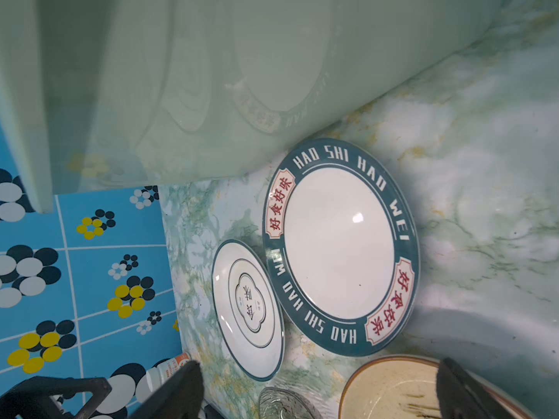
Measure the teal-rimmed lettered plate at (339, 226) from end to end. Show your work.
Actual size ≈ 17.3 cm
Edge pixels: (327, 139), (355, 355)
Size in the image = √((355 − 327)² + (355 − 139)²) = 218 px
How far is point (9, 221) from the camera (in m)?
0.51
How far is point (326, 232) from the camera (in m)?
0.24
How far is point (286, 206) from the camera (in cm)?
27.6
